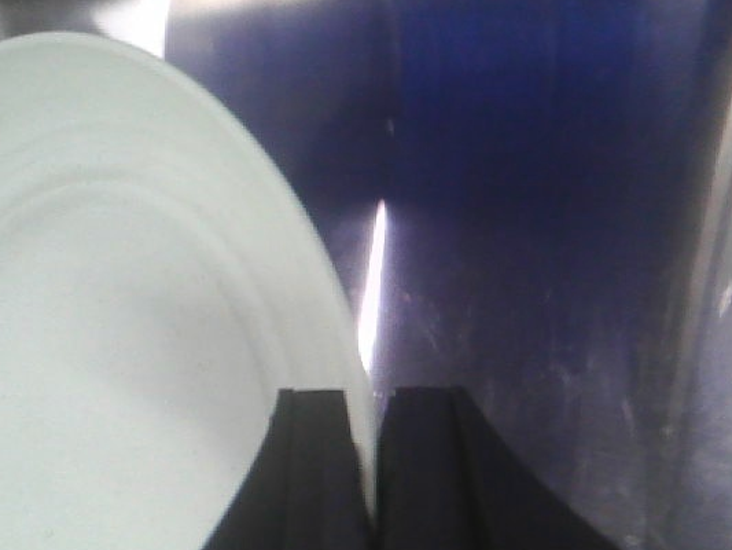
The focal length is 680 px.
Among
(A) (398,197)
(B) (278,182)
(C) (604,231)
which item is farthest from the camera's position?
(A) (398,197)

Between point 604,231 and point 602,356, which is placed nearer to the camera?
point 602,356

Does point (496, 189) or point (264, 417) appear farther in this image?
point (496, 189)

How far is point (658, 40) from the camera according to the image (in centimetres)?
34.9

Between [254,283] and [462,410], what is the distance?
2.29 inches

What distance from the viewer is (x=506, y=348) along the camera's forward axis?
0.928ft

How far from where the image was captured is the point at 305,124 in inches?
14.84

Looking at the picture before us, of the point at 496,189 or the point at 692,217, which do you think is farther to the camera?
the point at 496,189

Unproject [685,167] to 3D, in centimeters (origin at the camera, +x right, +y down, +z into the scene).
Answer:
(14.5, -4.9, 30.8)

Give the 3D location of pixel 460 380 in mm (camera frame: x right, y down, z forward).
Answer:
(39, 43, 282)

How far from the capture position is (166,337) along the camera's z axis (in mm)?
154

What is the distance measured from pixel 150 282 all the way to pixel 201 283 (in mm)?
14

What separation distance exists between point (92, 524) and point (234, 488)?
0.127 ft

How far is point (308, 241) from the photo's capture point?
0.126 meters

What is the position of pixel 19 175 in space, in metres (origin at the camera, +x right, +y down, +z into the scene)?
(-0.085, -0.025, 0.169)

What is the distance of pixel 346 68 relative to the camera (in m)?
0.392

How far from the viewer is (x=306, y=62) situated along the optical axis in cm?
40.2

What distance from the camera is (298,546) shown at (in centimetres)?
7.7

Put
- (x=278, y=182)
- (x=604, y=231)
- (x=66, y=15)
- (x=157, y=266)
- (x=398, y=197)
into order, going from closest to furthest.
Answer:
(x=278, y=182), (x=157, y=266), (x=604, y=231), (x=398, y=197), (x=66, y=15)

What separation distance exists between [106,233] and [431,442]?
101 millimetres

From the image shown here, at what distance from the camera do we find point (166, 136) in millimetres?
145

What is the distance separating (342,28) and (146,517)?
326 millimetres

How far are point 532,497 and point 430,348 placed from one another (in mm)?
210
